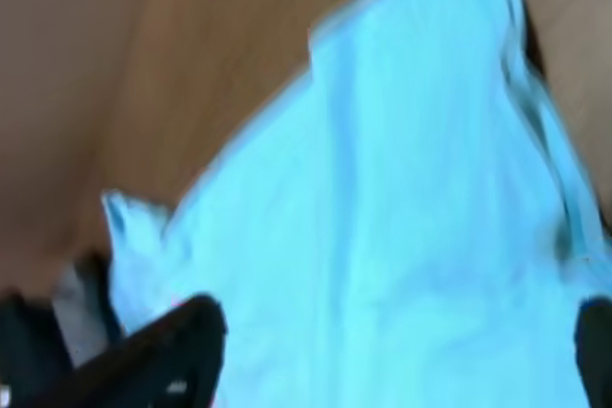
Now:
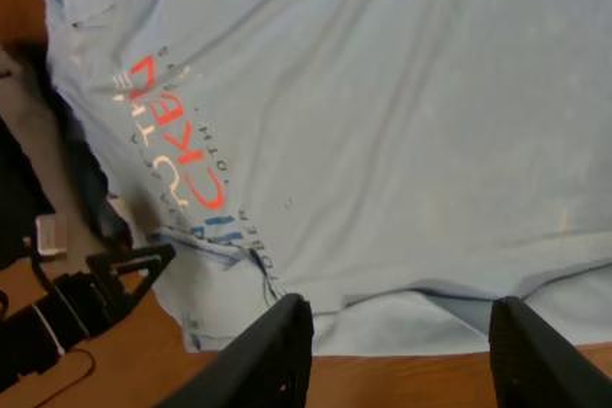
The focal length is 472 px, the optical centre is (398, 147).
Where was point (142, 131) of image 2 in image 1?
hidden
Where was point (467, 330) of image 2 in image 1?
out of view
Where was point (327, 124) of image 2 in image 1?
out of view
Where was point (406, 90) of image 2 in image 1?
out of view
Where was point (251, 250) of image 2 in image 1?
out of view
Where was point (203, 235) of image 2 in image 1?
out of view
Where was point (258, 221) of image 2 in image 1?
out of view
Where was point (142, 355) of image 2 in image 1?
out of view
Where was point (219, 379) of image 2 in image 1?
on the gripper
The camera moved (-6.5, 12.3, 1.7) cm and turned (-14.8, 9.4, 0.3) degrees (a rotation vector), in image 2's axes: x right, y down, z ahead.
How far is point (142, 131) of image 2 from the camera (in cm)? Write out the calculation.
Same point in image 1: hidden, so can't triangulate
Estimated depth ≈ 50.9 cm
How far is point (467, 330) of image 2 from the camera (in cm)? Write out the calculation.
Same point in image 1: out of view, so can't triangulate
Estimated depth ≈ 33.4 cm
